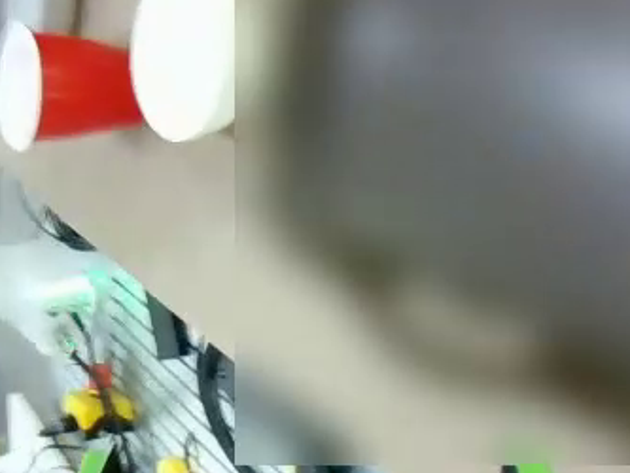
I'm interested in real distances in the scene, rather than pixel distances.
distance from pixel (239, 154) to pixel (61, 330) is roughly 0.64 m
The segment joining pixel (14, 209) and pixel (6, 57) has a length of 3.52 m.
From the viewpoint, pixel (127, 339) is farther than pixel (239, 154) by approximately 0.49 m.
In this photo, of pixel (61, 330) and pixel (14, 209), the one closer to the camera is pixel (61, 330).
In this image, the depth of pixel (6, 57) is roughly 0.50 m.
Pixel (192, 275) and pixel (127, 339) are 0.47 m apart.
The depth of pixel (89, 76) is 0.50 m.
